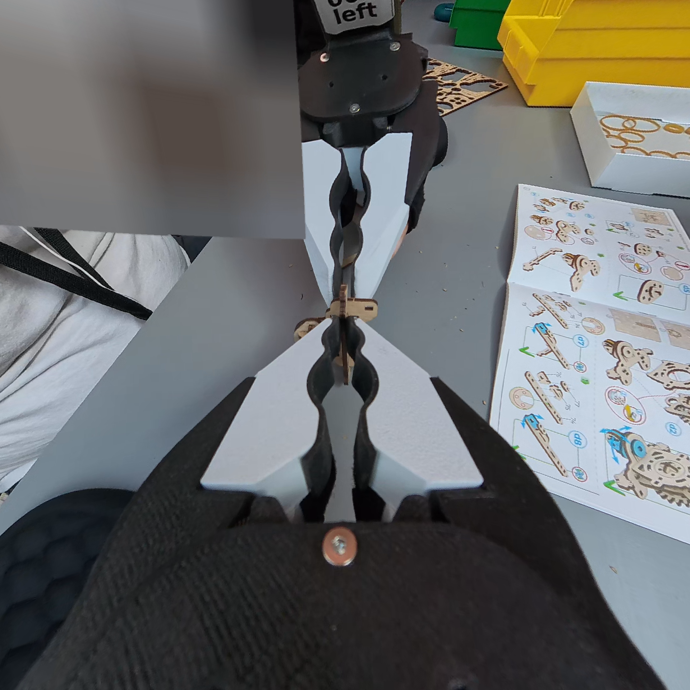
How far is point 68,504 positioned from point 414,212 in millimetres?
239

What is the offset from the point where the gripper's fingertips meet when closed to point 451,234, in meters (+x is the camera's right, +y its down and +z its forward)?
(0.101, -0.091, 0.118)

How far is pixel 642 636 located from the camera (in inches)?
5.03

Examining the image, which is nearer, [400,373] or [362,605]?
[362,605]

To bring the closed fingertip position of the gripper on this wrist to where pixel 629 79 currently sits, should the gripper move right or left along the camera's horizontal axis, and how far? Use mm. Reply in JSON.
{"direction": "right", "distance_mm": 367}

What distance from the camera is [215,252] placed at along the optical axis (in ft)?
0.865

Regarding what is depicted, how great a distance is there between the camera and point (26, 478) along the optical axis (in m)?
0.166

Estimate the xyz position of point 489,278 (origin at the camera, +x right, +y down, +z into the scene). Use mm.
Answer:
(121, -55, 241)

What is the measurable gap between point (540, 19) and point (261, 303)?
64.9 cm

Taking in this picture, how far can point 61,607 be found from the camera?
0.123 metres

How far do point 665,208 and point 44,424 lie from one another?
61.3 centimetres

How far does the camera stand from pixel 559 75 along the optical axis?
0.374 m

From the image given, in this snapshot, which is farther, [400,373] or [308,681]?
[400,373]

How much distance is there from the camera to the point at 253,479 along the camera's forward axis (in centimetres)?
6.5

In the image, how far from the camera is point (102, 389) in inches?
7.68

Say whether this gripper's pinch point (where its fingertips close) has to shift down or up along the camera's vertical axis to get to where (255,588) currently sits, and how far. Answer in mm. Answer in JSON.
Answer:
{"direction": "down", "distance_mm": 51}

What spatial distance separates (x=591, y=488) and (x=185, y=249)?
0.512 metres

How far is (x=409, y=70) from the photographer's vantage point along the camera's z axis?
0.515 feet

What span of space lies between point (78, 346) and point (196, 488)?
0.280 m

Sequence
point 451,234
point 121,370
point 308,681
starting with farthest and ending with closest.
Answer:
point 451,234, point 121,370, point 308,681

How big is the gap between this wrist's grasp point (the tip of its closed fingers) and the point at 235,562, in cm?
11.7

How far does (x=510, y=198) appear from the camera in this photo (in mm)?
299

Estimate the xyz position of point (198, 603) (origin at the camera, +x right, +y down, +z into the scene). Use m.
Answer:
(-0.022, 0.039, 0.044)

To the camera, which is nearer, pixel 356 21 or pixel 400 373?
pixel 400 373

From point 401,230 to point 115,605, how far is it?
0.165m

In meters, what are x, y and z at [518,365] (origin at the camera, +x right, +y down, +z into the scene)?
(0.117, 0.014, 0.195)

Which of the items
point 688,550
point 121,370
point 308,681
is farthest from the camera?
point 121,370
